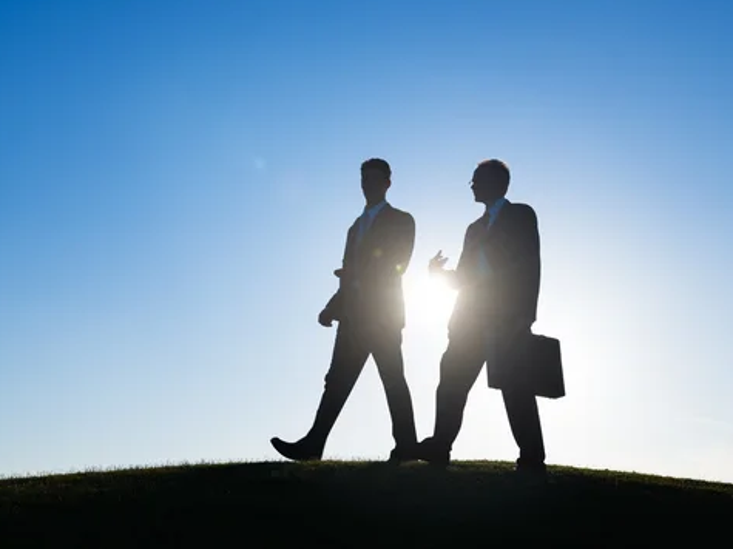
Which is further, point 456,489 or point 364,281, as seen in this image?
point 364,281

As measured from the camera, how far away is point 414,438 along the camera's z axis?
1362 cm

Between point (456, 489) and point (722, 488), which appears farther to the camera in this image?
point (722, 488)

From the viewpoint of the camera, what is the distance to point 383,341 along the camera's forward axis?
13.6 meters

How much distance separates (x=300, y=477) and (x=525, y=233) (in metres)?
4.18

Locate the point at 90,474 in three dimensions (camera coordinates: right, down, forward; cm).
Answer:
(-384, 278, 1375)

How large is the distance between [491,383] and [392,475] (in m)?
1.70

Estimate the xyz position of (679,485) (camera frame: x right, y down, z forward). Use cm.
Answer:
(442, 297, 1412)

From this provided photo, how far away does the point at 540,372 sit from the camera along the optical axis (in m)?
12.3

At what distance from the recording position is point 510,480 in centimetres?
1237

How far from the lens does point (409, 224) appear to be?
1384 centimetres

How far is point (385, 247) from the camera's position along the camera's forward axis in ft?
45.2

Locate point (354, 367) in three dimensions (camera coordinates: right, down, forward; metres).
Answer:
(-0.18, 1.34, 14.21)

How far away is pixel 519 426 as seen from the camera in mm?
12456

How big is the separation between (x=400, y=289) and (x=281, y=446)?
2.92 m

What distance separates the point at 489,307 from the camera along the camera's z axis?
41.5 ft

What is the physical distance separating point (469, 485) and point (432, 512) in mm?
1215

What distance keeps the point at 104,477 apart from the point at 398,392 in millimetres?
4112

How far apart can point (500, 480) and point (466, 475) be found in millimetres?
471

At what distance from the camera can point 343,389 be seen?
46.7 ft
